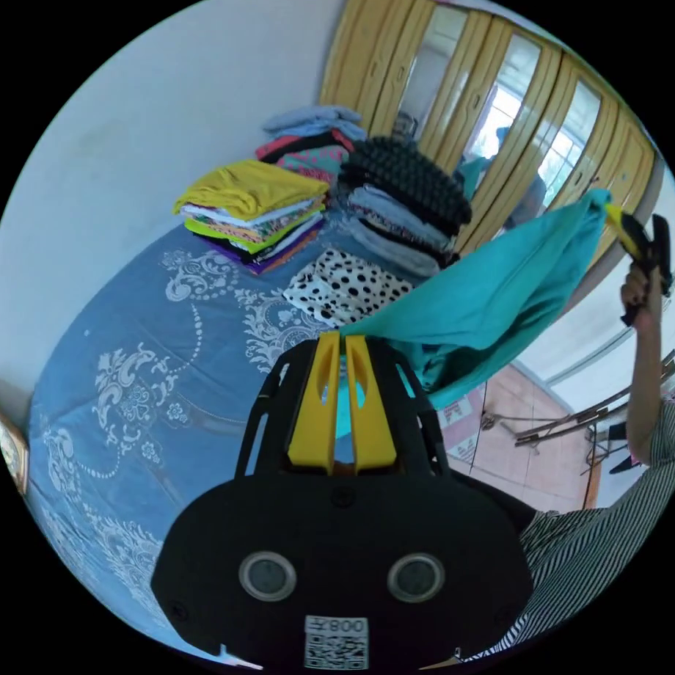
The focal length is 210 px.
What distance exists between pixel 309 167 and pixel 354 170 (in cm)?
49.8

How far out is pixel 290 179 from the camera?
917 mm

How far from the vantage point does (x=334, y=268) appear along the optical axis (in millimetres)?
1060

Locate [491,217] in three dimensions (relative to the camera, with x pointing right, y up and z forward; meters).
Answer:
(1.496, 1.186, 1.484)

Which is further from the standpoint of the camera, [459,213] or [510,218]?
[510,218]

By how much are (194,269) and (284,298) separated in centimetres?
55.2

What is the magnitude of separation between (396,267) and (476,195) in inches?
53.22

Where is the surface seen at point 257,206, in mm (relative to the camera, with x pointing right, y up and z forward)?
(-324, 526, 702)

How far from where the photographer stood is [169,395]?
64.2 cm

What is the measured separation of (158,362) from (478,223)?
2674 mm

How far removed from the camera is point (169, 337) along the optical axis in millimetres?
750

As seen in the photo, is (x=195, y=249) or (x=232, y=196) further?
(x=195, y=249)

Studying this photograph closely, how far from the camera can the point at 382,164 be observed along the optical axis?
81.8 centimetres

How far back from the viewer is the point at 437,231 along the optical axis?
101.1 centimetres

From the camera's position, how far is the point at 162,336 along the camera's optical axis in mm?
742

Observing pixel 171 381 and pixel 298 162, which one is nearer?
pixel 171 381

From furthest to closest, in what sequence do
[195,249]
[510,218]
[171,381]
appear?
[510,218] > [195,249] > [171,381]

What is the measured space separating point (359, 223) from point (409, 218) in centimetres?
34.6

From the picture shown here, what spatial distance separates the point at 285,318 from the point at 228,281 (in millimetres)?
375

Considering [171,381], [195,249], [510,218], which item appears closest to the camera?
[171,381]

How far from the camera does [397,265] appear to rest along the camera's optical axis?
1.19 m

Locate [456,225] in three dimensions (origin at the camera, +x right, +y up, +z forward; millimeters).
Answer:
(648, 616, 925)

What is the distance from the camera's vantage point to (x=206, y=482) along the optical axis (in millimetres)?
535
